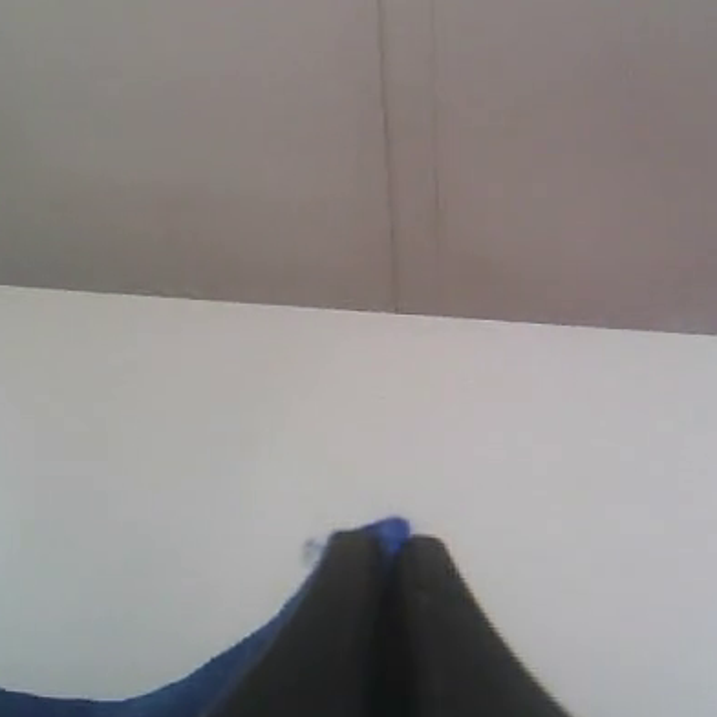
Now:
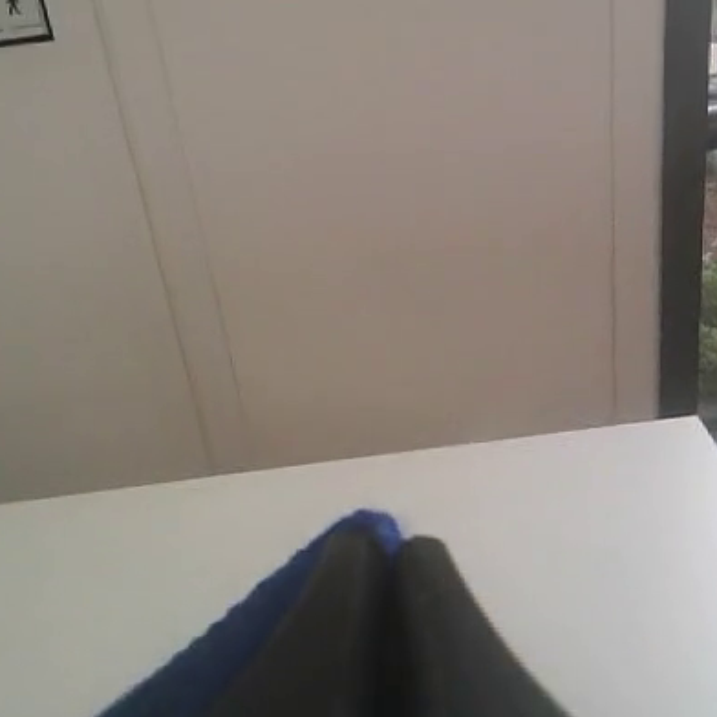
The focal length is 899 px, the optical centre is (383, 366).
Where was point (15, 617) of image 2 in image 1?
[204, 415]
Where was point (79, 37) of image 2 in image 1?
out of view
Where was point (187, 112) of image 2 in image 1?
out of view
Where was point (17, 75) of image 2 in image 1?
out of view
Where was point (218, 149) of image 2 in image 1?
out of view
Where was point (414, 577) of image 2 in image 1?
on the gripper
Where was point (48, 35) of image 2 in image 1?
out of view
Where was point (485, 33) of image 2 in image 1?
out of view
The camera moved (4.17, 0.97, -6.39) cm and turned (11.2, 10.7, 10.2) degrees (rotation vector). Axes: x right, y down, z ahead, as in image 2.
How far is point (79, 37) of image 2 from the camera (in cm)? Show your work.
Match in image 1: out of view, so can't triangulate
Estimated depth ≈ 82.6 cm
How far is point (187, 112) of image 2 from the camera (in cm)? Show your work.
Match in image 1: out of view, so can't triangulate
Estimated depth ≈ 85.6 cm
